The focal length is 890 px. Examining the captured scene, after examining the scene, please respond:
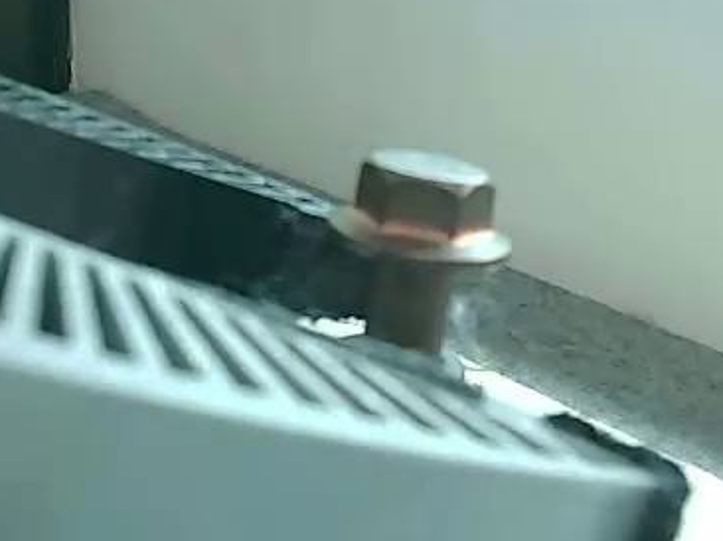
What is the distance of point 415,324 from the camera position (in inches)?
3.99

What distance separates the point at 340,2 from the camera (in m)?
0.589

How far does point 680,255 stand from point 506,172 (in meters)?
0.118

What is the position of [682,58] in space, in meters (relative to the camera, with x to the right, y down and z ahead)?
(0.167, -0.111, 0.456)

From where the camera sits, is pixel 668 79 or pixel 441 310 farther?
pixel 668 79

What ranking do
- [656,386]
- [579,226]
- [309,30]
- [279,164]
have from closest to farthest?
1. [656,386]
2. [579,226]
3. [309,30]
4. [279,164]

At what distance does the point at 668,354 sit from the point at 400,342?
1.325 ft

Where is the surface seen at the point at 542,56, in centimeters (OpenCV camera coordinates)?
(10.4, -12.3, 50.8)

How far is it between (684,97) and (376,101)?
0.208 metres

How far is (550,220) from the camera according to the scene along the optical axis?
532 mm

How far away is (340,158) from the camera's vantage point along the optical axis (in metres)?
0.625

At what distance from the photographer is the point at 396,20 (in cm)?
56.6

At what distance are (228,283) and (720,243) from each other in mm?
417

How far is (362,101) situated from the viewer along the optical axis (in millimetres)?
600

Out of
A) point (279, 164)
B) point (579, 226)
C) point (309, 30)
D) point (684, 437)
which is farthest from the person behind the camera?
point (279, 164)

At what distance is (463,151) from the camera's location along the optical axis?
559 mm

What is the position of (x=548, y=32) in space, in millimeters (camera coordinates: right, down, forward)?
(106, -135, 501)

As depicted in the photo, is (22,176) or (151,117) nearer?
(22,176)

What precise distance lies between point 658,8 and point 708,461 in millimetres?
232

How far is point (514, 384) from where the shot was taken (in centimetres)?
42.6

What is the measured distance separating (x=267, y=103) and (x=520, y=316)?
271 millimetres

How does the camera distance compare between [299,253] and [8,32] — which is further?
[8,32]

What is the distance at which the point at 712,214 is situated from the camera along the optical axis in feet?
1.533
